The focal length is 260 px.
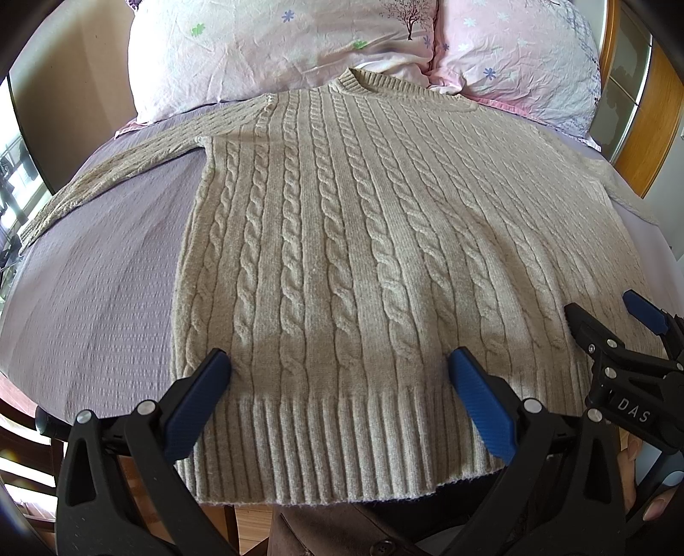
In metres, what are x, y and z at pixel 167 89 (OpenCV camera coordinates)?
(-0.260, -0.291, 0.251)

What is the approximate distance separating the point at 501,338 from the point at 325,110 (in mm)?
284

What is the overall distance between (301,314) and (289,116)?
0.782 feet

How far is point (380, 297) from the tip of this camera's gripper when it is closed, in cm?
3.5

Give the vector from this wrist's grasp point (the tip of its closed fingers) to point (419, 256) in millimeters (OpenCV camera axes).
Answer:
(42, -48, 2)

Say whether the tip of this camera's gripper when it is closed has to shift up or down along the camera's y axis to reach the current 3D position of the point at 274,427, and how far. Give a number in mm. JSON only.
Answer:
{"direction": "down", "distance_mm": 21}

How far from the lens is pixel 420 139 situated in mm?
217

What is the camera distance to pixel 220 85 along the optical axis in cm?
27.0

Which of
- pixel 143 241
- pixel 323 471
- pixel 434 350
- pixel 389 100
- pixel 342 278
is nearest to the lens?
pixel 323 471

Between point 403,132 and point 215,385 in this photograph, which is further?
point 403,132

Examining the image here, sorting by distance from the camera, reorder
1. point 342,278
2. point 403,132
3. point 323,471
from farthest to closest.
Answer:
point 403,132 > point 342,278 > point 323,471

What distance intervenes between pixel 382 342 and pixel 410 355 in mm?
13

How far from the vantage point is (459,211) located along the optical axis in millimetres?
158

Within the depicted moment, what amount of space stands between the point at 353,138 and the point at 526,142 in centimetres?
25.4

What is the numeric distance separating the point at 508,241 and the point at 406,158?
10.5cm

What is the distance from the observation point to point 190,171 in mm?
198

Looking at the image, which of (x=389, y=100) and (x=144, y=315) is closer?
(x=144, y=315)

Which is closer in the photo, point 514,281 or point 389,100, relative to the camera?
point 514,281

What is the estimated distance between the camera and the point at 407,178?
0.177 metres

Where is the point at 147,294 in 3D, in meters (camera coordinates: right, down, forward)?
(-0.116, 0.007, 0.128)

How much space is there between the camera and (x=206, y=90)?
0.890ft

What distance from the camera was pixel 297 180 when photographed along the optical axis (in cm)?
17.4

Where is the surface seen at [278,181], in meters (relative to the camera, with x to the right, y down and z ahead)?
(-0.043, -0.070, 0.172)

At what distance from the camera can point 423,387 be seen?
9.7 cm

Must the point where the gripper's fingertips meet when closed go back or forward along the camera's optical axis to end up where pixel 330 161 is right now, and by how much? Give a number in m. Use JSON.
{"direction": "forward", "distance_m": 0.056}

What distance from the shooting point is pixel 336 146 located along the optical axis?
0.658 ft

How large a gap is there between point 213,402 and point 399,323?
0.084 metres
